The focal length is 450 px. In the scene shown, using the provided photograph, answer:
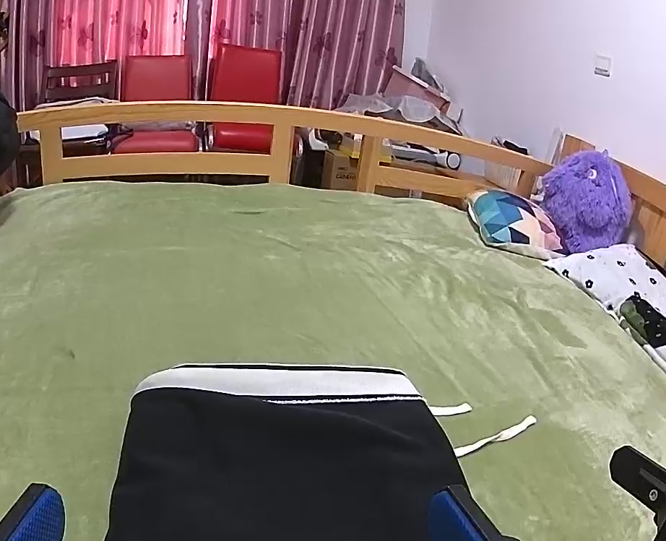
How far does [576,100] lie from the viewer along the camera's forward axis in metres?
1.557

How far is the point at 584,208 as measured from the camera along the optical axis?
1310mm

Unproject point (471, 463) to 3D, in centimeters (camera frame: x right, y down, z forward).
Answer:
(17.0, 21.3, 46.6)

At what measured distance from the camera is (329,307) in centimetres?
73.1

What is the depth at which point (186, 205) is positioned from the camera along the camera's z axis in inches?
40.86

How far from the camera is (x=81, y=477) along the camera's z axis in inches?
13.35

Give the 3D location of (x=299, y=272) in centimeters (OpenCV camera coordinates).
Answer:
(-6.2, 0.4, 82.9)

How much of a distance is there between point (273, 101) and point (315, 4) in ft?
2.296

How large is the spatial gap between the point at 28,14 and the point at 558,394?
2.800 meters

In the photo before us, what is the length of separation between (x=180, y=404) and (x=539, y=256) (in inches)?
45.66

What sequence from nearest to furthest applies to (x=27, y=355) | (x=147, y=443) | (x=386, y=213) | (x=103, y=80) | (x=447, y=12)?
(x=147, y=443) < (x=27, y=355) < (x=386, y=213) < (x=103, y=80) < (x=447, y=12)

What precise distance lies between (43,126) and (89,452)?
3.276ft

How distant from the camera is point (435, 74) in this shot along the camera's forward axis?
2.503 m

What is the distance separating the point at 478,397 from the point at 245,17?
7.698 feet

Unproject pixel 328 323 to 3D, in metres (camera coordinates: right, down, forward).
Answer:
(-0.007, 0.082, 0.683)

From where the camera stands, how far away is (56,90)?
1.956 meters

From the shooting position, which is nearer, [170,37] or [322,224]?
[322,224]

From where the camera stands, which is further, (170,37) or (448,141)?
(170,37)

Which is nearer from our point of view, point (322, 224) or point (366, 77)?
point (322, 224)

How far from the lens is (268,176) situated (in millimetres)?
1259

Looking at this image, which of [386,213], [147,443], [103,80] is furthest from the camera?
[103,80]

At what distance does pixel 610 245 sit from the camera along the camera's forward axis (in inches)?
51.19

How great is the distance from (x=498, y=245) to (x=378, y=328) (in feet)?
2.235
